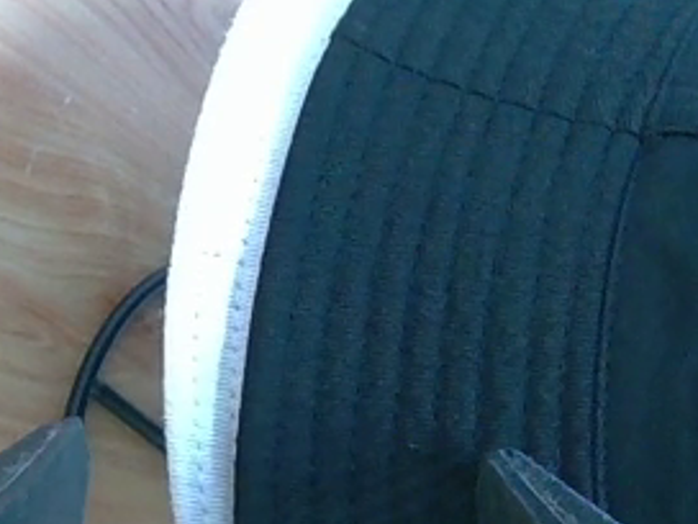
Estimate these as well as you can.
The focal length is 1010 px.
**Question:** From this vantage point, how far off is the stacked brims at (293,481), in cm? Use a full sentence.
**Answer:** The estimated depth of the stacked brims at (293,481) from the camera is 14.6 cm.

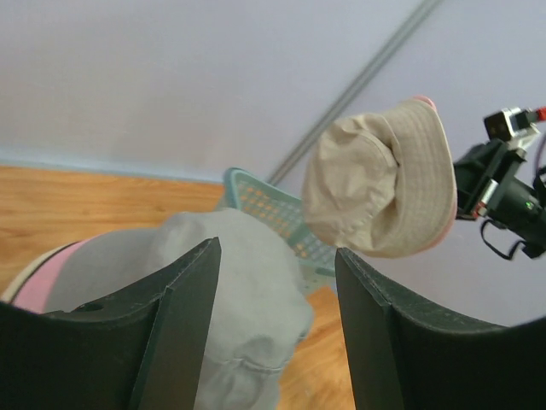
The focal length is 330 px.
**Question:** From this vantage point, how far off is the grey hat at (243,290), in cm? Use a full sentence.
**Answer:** The estimated depth of the grey hat at (243,290) from the camera is 24.3 cm.

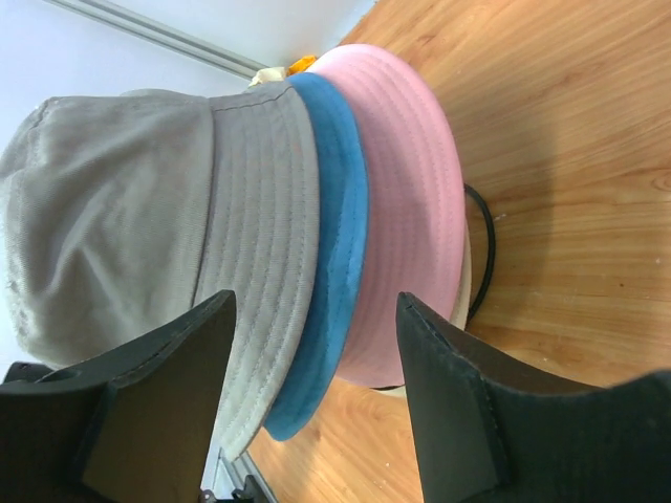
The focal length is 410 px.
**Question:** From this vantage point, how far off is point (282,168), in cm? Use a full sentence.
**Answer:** The estimated depth of point (282,168) from the camera is 19.4 cm.

